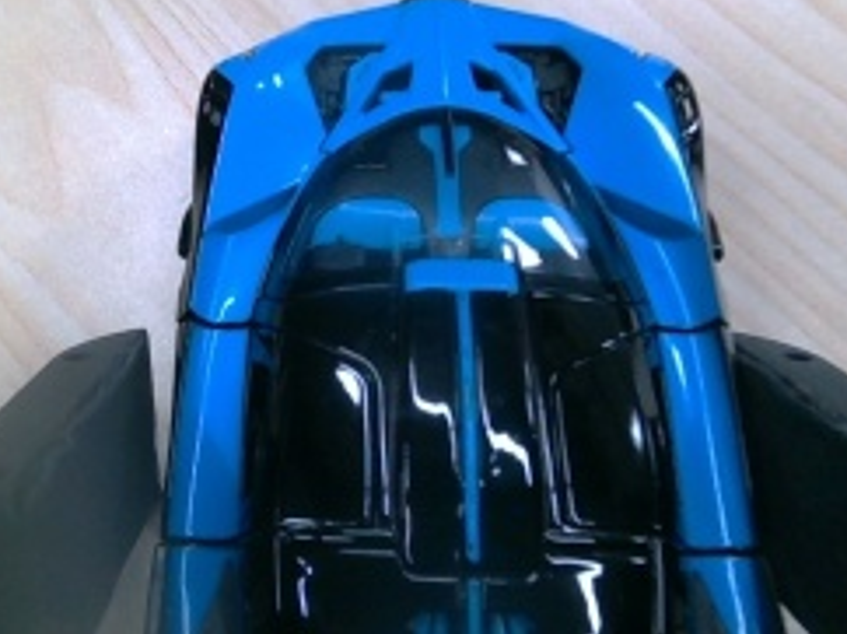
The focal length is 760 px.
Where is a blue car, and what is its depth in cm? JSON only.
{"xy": [463, 565], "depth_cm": 6.7}
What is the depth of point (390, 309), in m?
0.074
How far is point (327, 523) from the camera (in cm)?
7.0
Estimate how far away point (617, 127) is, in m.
0.082
